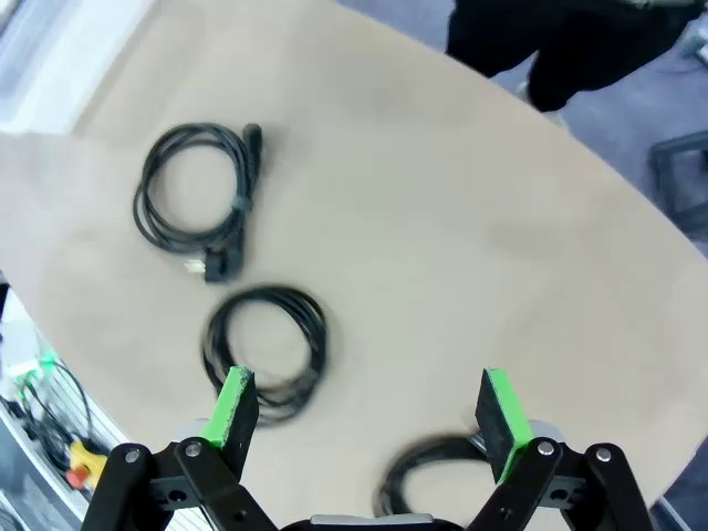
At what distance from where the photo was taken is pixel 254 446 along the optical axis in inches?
16.34

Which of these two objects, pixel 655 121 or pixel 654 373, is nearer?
pixel 654 373

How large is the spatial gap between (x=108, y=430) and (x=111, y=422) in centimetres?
2.6

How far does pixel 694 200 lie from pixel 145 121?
5.012 ft

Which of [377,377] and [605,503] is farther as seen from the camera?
[377,377]

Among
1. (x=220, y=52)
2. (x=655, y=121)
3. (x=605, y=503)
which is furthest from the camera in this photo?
(x=655, y=121)

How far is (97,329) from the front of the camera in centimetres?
45.6

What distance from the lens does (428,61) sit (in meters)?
0.362

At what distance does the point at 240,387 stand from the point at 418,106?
0.332 metres

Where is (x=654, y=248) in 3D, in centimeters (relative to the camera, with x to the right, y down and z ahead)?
(30.1, -2.6, 32.4)

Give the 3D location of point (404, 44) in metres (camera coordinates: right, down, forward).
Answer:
(0.051, -0.237, 0.366)

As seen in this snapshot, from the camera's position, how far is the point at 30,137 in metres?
0.483

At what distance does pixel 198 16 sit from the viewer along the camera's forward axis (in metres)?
0.413

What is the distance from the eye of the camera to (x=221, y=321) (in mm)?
403

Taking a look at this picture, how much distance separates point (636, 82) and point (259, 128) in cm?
137.1

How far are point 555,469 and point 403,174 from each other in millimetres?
323

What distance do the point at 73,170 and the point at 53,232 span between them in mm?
97

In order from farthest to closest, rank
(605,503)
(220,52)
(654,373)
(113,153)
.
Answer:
1. (113,153)
2. (220,52)
3. (654,373)
4. (605,503)

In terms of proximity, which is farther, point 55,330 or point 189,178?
point 55,330

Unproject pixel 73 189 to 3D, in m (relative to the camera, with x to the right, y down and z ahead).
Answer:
(-0.396, -0.119, 0.460)

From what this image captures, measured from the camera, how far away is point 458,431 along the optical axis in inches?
14.59

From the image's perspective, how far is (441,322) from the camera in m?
0.371

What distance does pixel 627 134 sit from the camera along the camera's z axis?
1.060m
